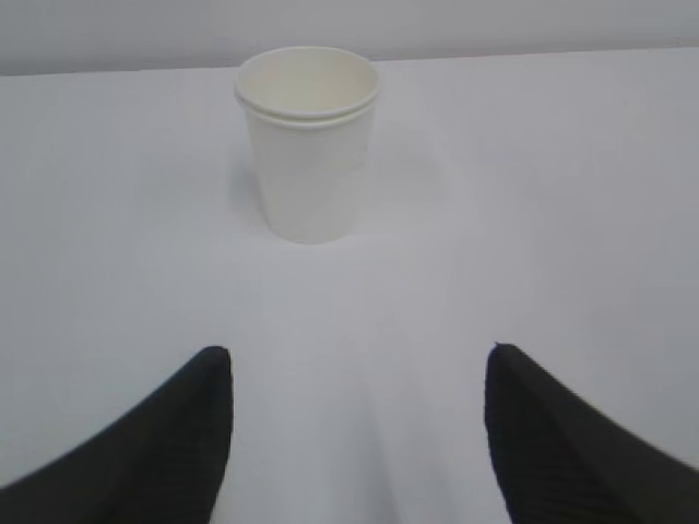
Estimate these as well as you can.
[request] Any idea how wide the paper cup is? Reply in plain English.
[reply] About 59 millimetres.
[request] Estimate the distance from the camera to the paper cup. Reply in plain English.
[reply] About 291 millimetres.
